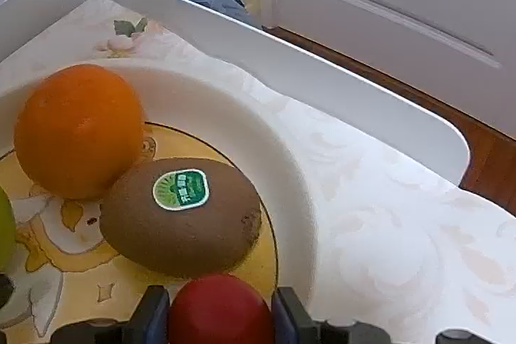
**Question:** Give the depth of the white bowl relative to the camera. Report lengths in inches. Just the number.
**Answer:** 9.6

**Question:** Along the viewing direction, how far away is the kiwi at (180, 216), in inches? Just the number.
**Answer:** 7.7

**Question:** Width across the kiwi at (180, 216), please. Report lengths in inches. Just the number.
**Answer:** 2.5

